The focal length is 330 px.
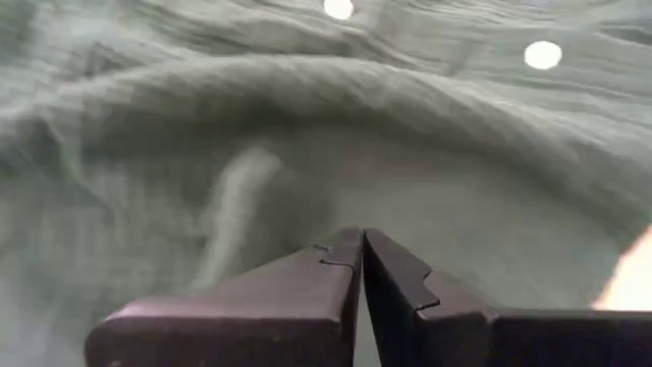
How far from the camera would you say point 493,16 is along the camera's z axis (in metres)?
0.190

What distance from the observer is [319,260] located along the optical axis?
0.072 meters

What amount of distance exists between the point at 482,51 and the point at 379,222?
0.379 ft

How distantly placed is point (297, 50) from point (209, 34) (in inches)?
1.71

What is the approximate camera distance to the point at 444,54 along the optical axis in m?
0.179

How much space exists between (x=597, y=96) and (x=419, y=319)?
198 mm

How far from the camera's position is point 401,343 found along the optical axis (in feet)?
0.214

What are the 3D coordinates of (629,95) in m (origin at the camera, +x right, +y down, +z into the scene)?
(0.170, -0.052, 0.185)

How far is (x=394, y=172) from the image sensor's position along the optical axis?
160 millimetres

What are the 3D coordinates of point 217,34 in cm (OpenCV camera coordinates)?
(-5.4, -7.4, 15.9)

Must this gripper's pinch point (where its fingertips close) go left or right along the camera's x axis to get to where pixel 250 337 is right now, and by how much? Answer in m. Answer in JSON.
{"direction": "left", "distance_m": 0.018}

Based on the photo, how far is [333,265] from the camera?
0.234 ft

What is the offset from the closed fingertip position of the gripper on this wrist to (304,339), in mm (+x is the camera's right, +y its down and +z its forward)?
(-13, -3, -75)

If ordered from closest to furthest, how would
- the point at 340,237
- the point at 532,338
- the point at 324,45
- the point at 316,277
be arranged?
the point at 532,338, the point at 316,277, the point at 340,237, the point at 324,45

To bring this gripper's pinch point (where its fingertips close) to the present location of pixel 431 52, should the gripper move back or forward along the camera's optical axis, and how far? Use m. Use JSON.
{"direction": "forward", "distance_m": 0.068}

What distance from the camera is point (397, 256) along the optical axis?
82 millimetres

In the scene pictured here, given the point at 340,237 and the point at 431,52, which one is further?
the point at 431,52

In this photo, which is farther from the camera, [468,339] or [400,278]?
[400,278]

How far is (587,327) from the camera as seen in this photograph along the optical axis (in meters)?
0.034

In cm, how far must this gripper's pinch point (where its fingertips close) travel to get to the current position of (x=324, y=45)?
10.7

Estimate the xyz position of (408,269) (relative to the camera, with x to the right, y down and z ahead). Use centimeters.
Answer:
(1.8, 1.9, 7.5)

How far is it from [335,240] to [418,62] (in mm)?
122

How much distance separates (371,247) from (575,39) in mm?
197

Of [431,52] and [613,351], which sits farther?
[431,52]

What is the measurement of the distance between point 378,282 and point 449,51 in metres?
0.149

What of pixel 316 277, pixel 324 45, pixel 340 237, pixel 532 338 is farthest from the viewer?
pixel 324 45

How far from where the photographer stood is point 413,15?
0.182 m
